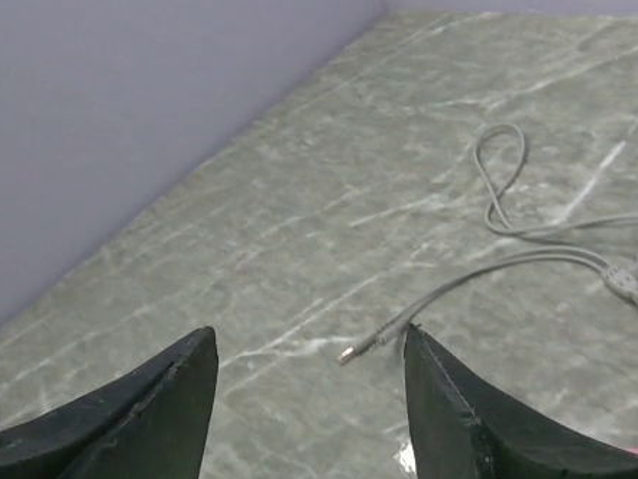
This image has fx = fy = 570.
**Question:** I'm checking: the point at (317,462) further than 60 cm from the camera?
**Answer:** no

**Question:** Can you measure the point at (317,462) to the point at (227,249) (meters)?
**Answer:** It comes to 0.276 m.

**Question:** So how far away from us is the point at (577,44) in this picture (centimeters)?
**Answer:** Close to 56.0 cm.

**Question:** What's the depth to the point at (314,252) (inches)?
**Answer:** Close to 20.1 in.

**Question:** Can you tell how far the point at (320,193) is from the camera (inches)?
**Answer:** It's 22.7 in away.

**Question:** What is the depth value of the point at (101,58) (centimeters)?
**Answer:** I'd estimate 66.4 cm.

